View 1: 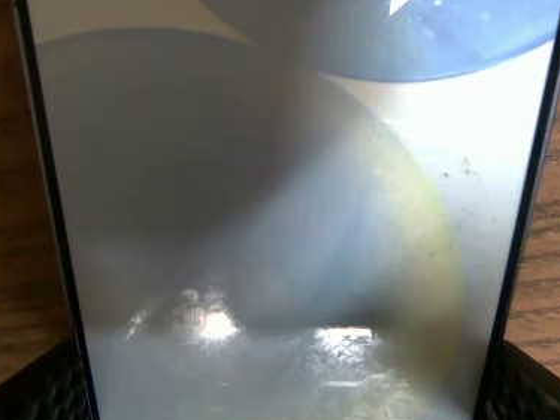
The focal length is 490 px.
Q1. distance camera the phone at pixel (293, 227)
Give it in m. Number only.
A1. 0.072

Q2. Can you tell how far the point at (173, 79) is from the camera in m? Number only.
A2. 0.064

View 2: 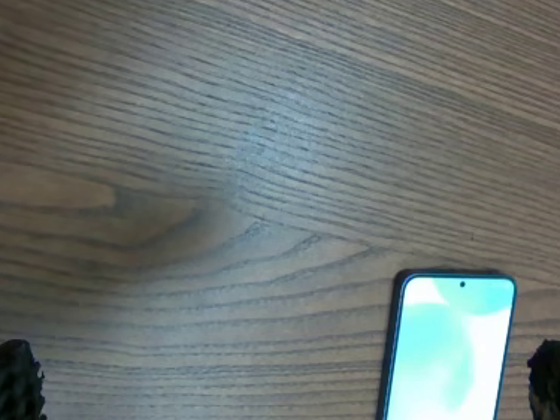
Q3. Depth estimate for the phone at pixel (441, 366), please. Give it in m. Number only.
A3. 0.272

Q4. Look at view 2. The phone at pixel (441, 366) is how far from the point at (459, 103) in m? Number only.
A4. 0.144

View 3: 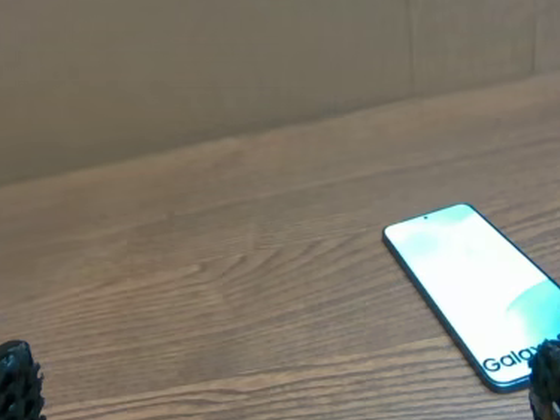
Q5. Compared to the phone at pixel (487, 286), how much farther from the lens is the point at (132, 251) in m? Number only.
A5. 0.135

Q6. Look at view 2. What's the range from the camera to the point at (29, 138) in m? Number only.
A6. 0.202

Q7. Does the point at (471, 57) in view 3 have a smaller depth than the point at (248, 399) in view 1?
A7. no

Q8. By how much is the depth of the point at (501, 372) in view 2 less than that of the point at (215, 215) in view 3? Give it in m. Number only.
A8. 0.180

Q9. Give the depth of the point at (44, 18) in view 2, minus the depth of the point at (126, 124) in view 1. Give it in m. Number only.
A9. 0.129

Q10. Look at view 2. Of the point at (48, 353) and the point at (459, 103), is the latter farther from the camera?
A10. yes

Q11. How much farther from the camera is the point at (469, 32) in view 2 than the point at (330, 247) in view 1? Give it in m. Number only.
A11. 0.183

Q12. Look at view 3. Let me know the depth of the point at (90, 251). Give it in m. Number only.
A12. 0.460

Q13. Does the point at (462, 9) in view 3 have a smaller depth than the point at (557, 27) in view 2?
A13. no

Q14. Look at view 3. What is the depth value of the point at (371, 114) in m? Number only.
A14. 0.586

